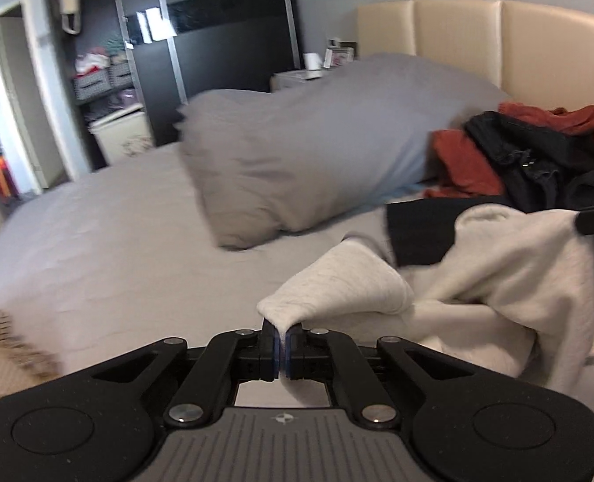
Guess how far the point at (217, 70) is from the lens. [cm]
Roughly 208.2 centimetres.
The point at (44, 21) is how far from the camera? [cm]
Approximately 129.8 centimetres.
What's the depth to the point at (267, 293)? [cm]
It's 54.2 centimetres away.
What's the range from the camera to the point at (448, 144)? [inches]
It's roughly 25.8 inches from the lens.
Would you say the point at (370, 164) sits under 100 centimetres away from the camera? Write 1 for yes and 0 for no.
1
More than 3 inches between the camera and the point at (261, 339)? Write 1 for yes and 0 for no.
1
